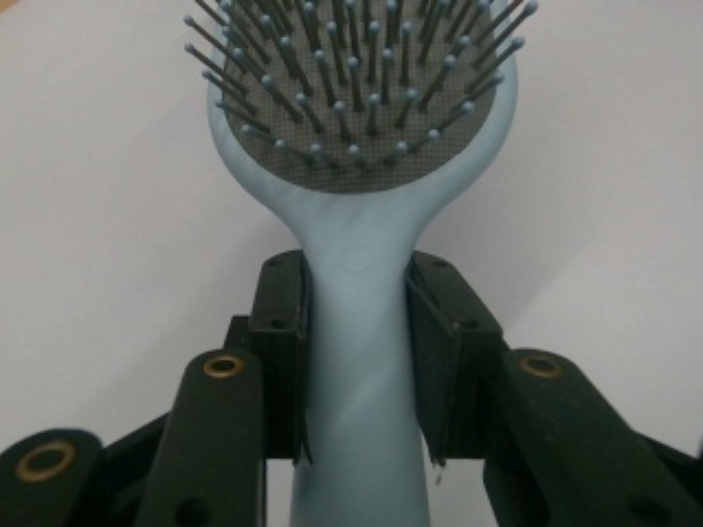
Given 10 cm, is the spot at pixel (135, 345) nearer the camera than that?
no
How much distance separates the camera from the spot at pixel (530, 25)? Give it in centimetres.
24.0 cm
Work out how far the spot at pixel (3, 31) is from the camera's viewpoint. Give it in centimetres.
29.5 cm
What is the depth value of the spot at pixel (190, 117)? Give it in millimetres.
237 mm
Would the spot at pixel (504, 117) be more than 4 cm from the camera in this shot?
yes
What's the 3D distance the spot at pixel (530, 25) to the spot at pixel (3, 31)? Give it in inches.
12.8 in
